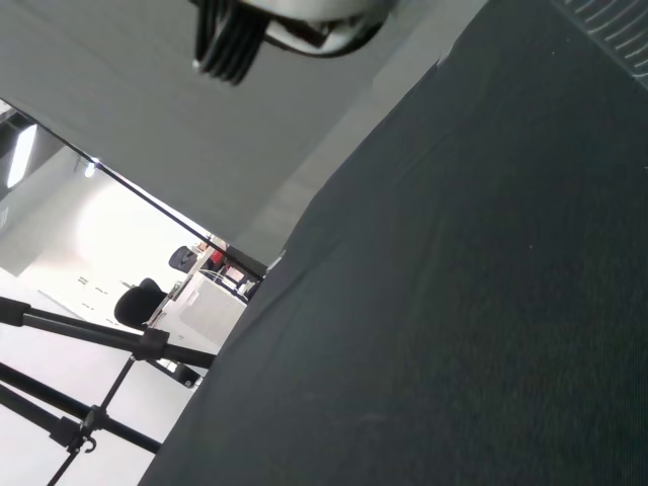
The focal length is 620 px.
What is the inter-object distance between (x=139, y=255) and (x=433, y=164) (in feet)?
24.16

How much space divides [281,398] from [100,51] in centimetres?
183.1

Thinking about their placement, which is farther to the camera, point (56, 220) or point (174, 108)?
point (56, 220)

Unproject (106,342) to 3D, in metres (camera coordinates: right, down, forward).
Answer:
(-0.277, 0.125, 0.784)

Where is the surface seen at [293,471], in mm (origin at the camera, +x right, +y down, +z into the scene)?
(-16, 108, 296)

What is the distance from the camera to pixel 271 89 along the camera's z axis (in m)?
1.89

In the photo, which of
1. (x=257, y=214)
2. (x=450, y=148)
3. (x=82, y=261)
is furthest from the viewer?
(x=82, y=261)

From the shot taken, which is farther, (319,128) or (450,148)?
(319,128)

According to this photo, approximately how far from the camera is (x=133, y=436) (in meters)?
1.05

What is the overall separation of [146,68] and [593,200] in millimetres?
1923

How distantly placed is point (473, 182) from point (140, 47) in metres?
1.78

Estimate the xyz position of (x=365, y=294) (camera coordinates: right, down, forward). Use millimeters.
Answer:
(24, 31, 381)

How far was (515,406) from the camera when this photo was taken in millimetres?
178

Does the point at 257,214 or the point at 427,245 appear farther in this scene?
the point at 257,214

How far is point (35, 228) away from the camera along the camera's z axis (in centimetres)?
724.9

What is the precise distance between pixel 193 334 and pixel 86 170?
5.50m

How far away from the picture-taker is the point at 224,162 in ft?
7.05

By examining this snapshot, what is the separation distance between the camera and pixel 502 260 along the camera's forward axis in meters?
0.25

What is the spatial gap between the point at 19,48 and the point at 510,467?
2245 millimetres

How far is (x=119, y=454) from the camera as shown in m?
1.82

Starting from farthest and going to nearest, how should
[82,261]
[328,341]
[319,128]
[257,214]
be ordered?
[82,261] > [257,214] > [319,128] > [328,341]

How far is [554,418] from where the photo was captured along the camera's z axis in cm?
16.1

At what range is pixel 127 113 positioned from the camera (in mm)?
2091
